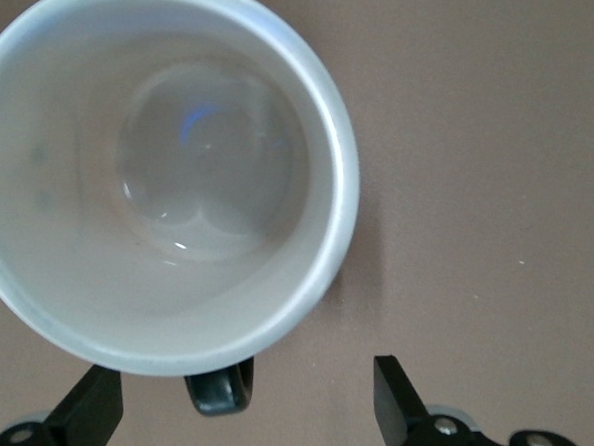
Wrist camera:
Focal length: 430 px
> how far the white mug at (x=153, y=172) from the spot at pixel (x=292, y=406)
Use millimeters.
127 mm.
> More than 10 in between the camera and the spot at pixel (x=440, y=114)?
No.
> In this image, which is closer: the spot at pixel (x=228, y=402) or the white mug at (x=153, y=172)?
The spot at pixel (x=228, y=402).
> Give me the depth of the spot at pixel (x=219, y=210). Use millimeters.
186 mm.
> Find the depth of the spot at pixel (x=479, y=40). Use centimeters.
18.0 cm.
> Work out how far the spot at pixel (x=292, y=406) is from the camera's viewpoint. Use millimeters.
208 mm.
